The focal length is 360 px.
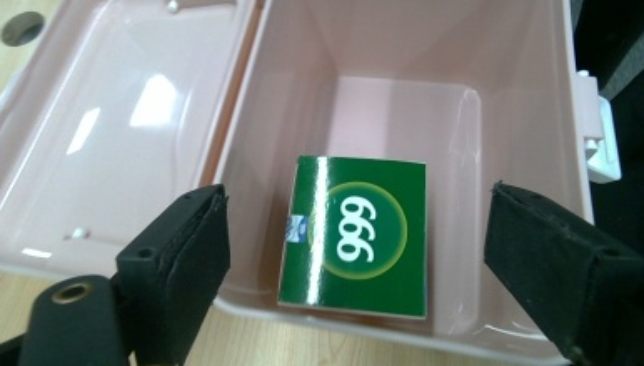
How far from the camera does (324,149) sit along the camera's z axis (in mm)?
296

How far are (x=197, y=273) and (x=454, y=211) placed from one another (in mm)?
227

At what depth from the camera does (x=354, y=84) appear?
0.318 meters

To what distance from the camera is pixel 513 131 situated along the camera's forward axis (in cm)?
23.7

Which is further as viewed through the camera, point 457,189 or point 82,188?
point 457,189

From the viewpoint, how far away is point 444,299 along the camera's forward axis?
0.808 ft

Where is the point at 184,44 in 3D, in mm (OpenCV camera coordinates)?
(-96, -97, 252)

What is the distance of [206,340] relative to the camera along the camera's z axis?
0.258m

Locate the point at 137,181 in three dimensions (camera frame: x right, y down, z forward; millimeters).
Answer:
(-108, -1, 211)

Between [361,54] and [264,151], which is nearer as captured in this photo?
[264,151]

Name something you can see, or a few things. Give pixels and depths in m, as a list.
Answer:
- green box [357,231]: 0.190 m
- case [401,35]: 0.278 m

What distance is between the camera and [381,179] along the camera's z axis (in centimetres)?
20.0

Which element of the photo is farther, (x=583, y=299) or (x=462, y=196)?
(x=462, y=196)

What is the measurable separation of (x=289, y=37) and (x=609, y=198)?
0.268 metres

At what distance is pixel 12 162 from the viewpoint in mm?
223

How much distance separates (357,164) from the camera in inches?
8.05

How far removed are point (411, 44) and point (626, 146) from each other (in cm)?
19.4

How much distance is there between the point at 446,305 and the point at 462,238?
4.9 centimetres
